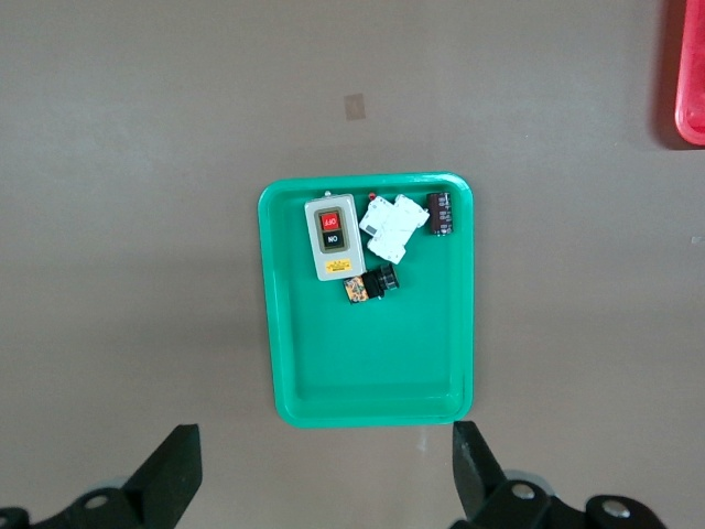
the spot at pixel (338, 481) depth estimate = 62.6 cm
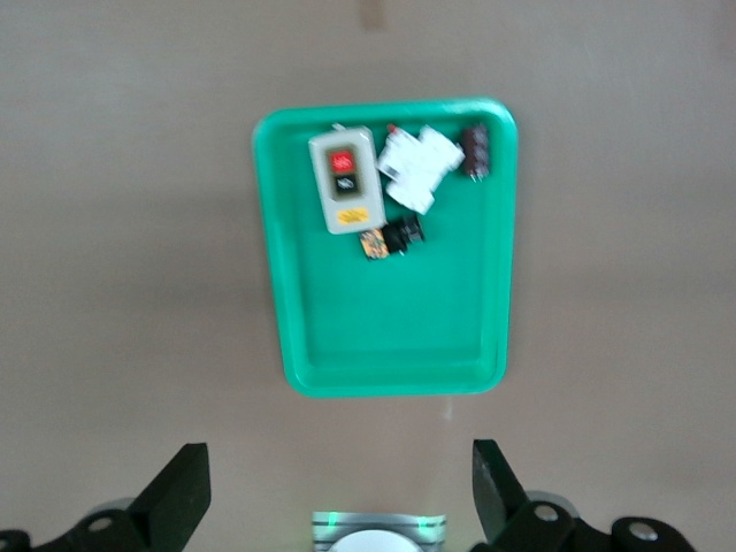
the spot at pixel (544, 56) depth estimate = 43.5 cm
